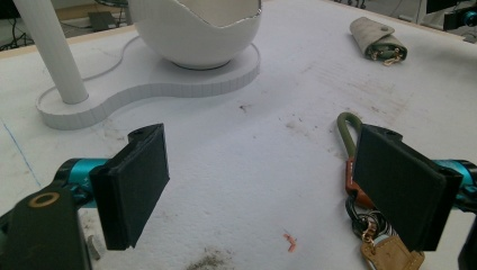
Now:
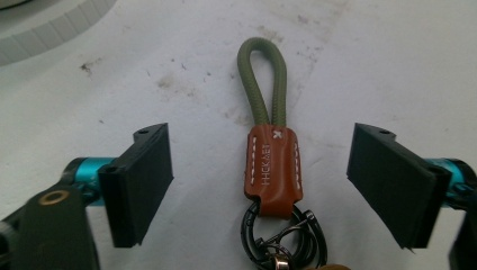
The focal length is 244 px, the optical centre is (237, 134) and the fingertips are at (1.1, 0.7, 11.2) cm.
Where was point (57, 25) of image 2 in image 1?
[231, 83]
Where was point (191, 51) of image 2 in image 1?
[304, 112]
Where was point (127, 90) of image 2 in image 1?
[268, 124]
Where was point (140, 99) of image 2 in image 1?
[275, 131]
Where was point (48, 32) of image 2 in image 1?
[226, 85]
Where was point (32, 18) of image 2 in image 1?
[217, 77]
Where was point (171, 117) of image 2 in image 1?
[295, 144]
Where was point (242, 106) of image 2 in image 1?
[338, 148]
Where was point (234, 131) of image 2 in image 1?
[334, 159]
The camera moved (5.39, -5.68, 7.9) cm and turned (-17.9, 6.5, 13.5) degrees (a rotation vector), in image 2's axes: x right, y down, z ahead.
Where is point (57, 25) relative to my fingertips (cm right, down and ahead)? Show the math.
In image 1: (231, 83)
Lens distortion: small
With the camera's turn undone = (231, 83) rotated by (17.9, -6.5, -13.5) degrees = (177, 1)
Shift in x = 177 - 57 = 120 px
Pixels from centre = 177 - 237 = -60 px
Depth = (focal length * move right - pixels from centre * move ahead) / shift = (244 * 5.39 - (-60) * 7.9) / 120 = (1315.16 - (-474)) / 120 = 1789.16 / 120 = 14.9 cm
Right of the camera = (x - centre x) * depth / focal length = (57 - 237) * 14.9 / 244 = -11.0 cm
Down from the camera = (y - centre y) * depth / focal length = (25 - 134) * 14.9 / 244 = -6.7 cm
From the fingertips = (right, down, depth) - fingertips = (-11.0, -6.7, 14.9) - (1.1, 0.7, 11.2) = (-12.1, -7.4, 3.7) cm
Between the fingers? no
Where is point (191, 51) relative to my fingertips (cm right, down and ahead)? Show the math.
In image 1: (304, 112)
Lens distortion: small
With the camera's turn undone = (304, 112) rotated by (17.9, -6.5, -13.5) degrees = (263, 19)
Shift in x = 263 - 191 = 72 px
Pixels from centre = 263 - 237 = 26 px
Depth = (focal length * move right - pixels from centre * move ahead) / shift = (244 * 5.39 - 26 * 7.9) / 72 = (1315.16 - 205.4) / 72 = 1109.76 / 72 = 15.4 cm
Right of the camera = (x - centre x) * depth / focal length = (191 - 237) * 15.4 / 244 = -2.9 cm
Down from the camera = (y - centre y) * depth / focal length = (51 - 134) * 15.4 / 244 = -5.2 cm
From the fingertips = (right, down, depth) - fingertips = (-2.9, -5.2, 15.4) - (1.1, 0.7, 11.2) = (-4.0, -5.9, 4.2) cm
Between the fingers? no
